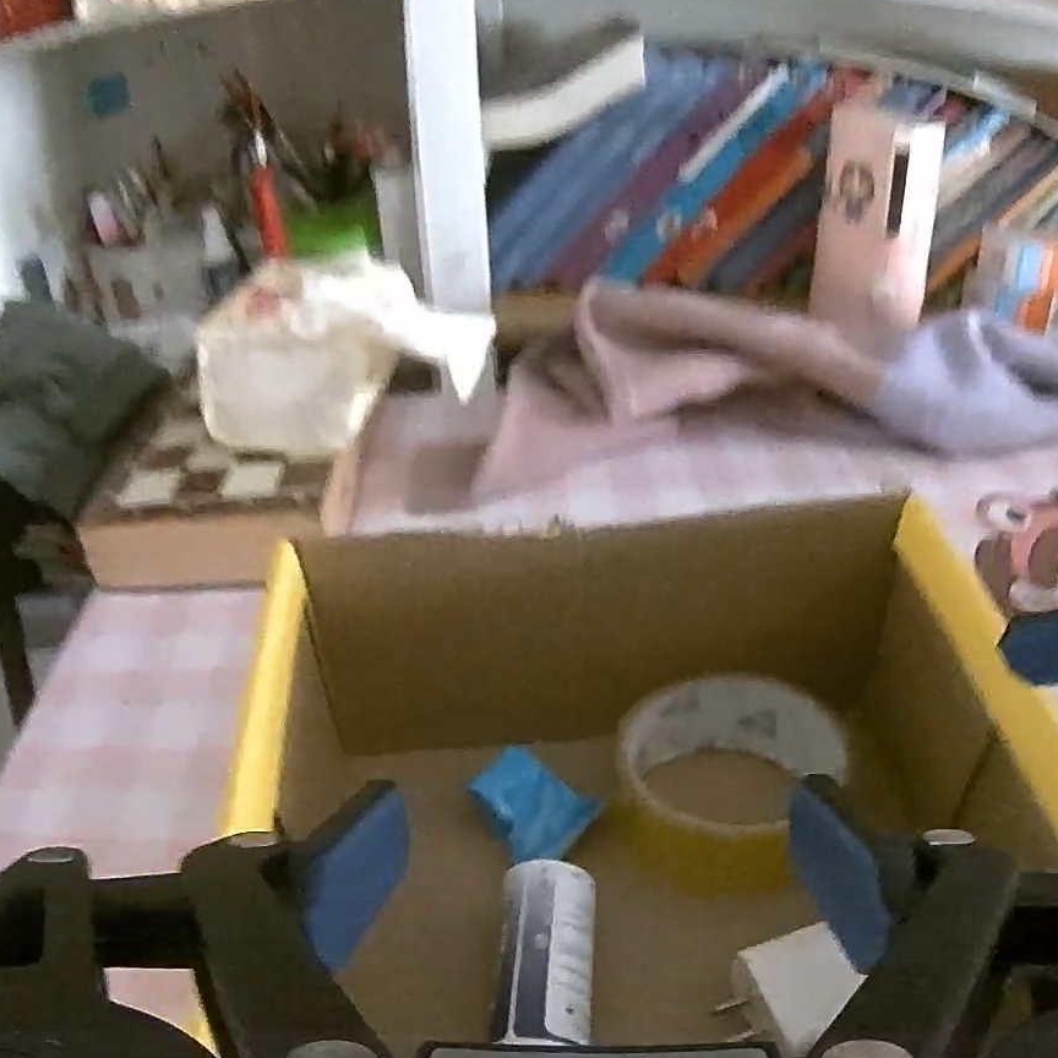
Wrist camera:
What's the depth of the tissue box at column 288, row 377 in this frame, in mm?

Approximately 451 mm.

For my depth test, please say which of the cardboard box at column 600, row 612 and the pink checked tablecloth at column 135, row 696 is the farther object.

I think the pink checked tablecloth.

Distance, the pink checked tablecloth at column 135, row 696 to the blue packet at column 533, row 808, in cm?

Estimated: 21.8 cm.

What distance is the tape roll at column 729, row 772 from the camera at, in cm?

36.6 cm, roughly.

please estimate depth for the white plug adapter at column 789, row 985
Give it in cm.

About 27.1 cm.

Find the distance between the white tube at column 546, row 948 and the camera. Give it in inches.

The depth is 10.9 in.

